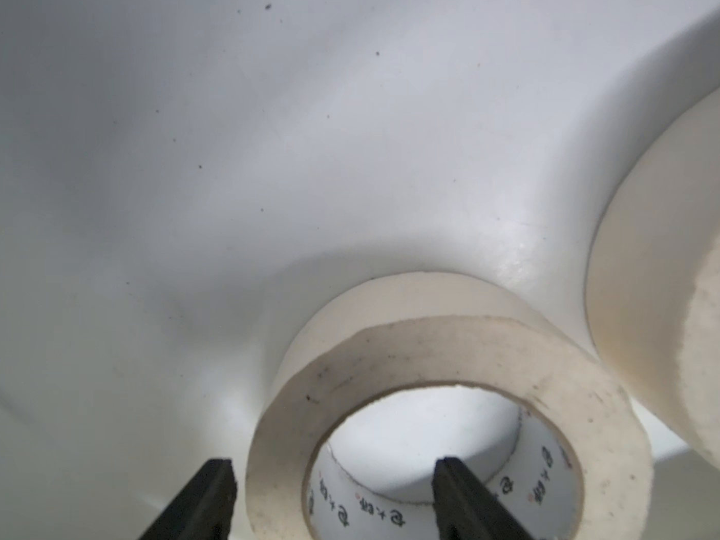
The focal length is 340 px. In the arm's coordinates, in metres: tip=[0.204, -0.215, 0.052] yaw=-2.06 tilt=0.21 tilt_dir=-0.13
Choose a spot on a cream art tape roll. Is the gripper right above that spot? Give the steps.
Cream art tape roll: pixel (421, 331)
Going straight down, the gripper lands at: (341, 396)
Offset right in the picture ≈ 0.022 m
Offset up in the picture ≈ 0.042 m
Picture right, in the arm's axes = (cos(yaw), sin(yaw)) = (cos(-2.06), sin(-2.06)) = (-0.470, -0.883)
Picture up, in the arm's axes = (-sin(yaw), cos(yaw)) = (0.883, -0.470)
Move = offset right * picture right + offset up * picture up = 0.022 * (-0.470, -0.883) + 0.042 * (0.883, -0.470) = (0.027, -0.039) m
New position = tip + move = (0.204, -0.215) + (0.027, -0.039) = (0.231, -0.254) m
Distance to move = sqrt(0.027^2 + (-0.039)^2) = 0.047 m
Lined up (within 0.02 m)? 0.047 >= 0.02, so no
